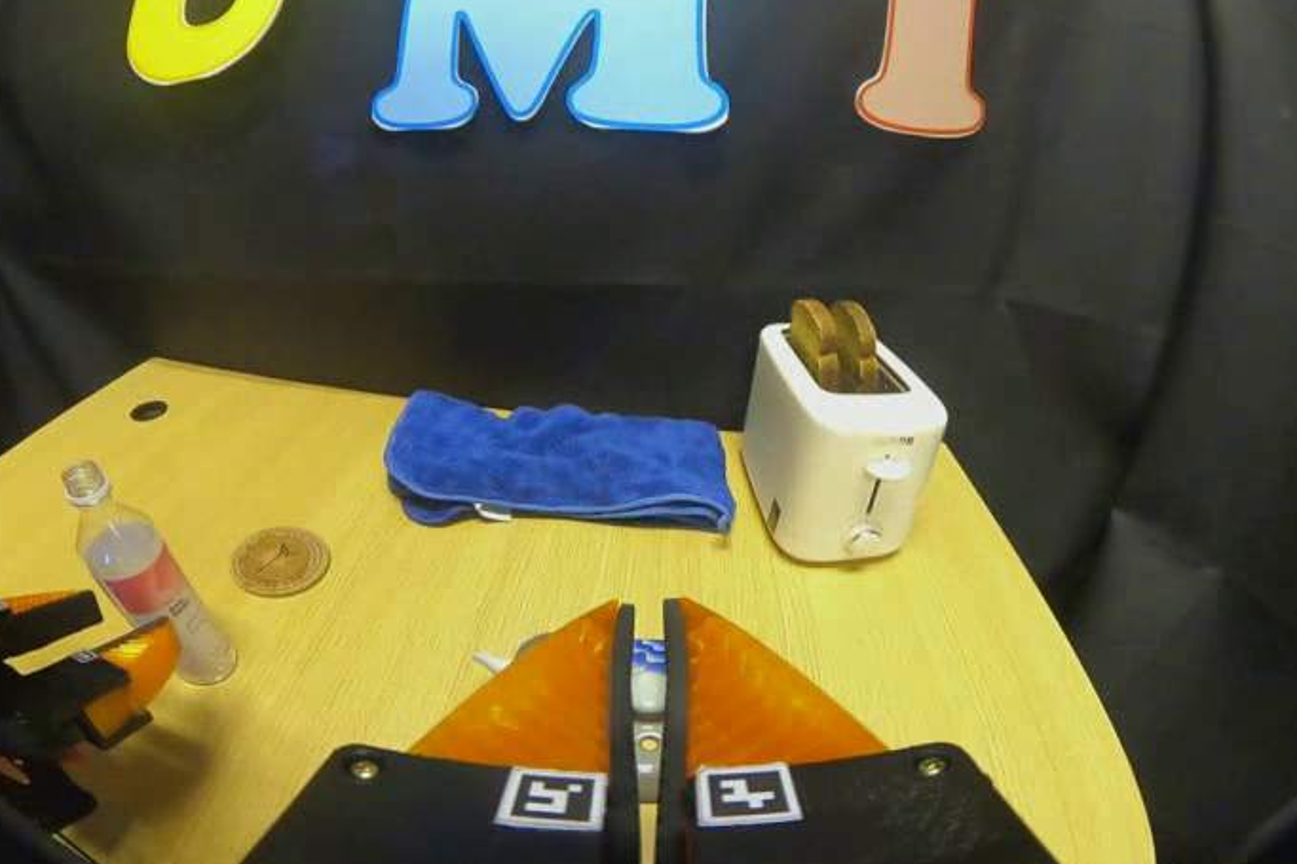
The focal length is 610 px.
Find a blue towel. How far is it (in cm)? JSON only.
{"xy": [559, 460], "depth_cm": 56.3}
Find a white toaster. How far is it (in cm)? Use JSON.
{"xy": [838, 447], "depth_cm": 42.9}
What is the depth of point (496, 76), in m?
0.536
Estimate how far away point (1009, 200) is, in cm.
57.3
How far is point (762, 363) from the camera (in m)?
0.584
